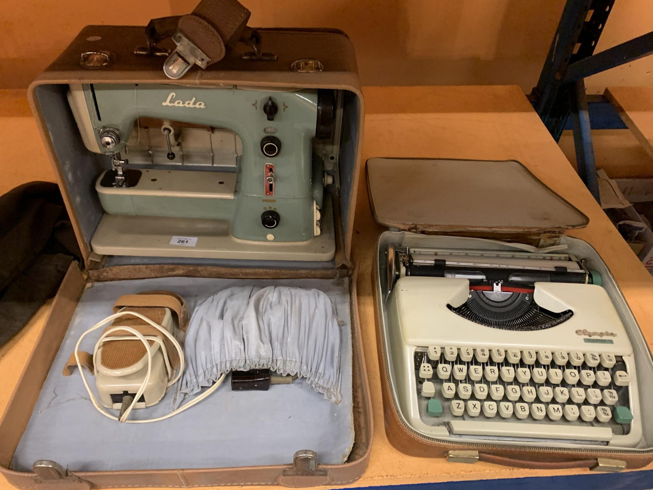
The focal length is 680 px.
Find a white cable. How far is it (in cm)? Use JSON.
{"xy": [149, 368], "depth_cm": 81.8}
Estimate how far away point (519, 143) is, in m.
1.275
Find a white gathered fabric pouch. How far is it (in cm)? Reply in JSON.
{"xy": [264, 337], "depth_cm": 87.2}
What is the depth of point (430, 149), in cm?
124.4
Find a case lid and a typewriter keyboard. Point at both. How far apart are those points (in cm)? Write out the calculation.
Case lid: pixel (466, 197), depth: about 105.1 cm
Typewriter keyboard: pixel (524, 392), depth: about 81.9 cm
Difference in the image plane: about 25.4 cm
Depth difference = 105.1 - 81.9 = 23.2 cm
Total distance = sqrt(difference in the image plane^2 + depth difference^2) = sqrt(25.4^2 + 23.2^2) = 34.4 cm
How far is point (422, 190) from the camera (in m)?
1.067
